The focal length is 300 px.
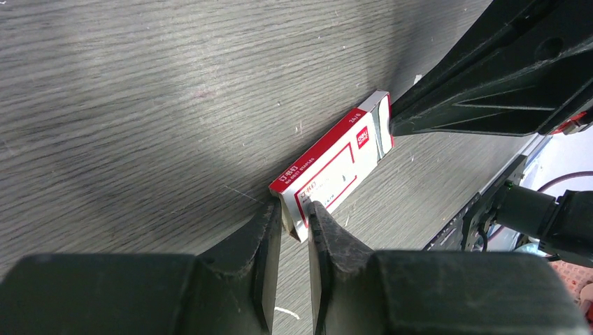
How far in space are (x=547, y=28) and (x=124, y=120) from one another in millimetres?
166

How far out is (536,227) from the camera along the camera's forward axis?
0.388 m

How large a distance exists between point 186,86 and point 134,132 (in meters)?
0.023

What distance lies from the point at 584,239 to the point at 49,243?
1.569ft

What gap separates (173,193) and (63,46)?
2.22 inches

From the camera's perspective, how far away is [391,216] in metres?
0.244

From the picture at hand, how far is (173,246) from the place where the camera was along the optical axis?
122 millimetres

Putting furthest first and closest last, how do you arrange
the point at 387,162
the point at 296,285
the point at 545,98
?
the point at 387,162, the point at 296,285, the point at 545,98

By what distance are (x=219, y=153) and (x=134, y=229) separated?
0.136ft

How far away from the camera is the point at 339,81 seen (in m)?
0.153

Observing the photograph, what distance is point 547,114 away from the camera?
155 mm

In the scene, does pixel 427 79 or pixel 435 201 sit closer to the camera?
pixel 427 79

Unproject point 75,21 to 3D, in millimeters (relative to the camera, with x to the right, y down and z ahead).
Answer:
(-59, -39, 80)

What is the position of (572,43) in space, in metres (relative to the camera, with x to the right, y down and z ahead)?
(0.108, -0.049, 0.116)

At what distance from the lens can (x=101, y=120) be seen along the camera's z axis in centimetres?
9.1

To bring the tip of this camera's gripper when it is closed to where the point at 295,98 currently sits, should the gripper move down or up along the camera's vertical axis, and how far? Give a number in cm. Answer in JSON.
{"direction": "up", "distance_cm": 5.0}

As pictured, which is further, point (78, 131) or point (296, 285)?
point (296, 285)

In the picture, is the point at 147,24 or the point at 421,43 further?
the point at 421,43

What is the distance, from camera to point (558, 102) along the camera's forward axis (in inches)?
5.76

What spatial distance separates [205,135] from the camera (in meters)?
0.115

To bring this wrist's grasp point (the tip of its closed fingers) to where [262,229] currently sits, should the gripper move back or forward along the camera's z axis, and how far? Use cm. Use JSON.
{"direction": "back", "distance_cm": 4.8}

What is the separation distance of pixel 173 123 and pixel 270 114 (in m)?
0.042

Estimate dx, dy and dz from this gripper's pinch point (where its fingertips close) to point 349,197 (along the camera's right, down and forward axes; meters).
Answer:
(0.037, 0.001, 0.046)

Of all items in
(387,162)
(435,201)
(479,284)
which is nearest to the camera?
(479,284)

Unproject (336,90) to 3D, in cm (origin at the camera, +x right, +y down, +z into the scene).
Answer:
(2.0, -4.0, 15.4)

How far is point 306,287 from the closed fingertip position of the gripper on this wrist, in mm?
77

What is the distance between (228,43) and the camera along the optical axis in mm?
109
